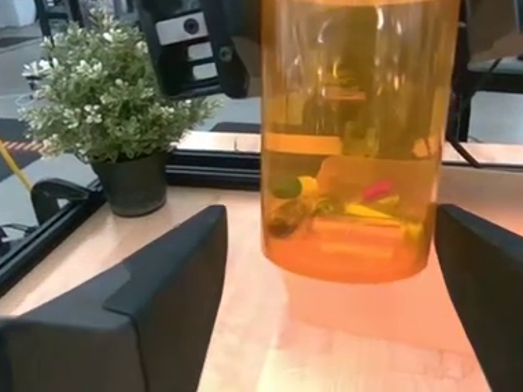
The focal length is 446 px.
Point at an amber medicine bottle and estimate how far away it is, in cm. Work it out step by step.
Position in the image: (355, 133)
Opposite edges: (262, 119), (445, 119)
Size in pixels = 445 - 262 = 183 px
True size ≈ 3.6 cm
Distance from the camera = focal length * true size / size in pixels = 446 * 3.6 / 183 = 8.8 cm
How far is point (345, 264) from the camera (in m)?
0.087
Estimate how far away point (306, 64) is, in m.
0.082
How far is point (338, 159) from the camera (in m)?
0.085
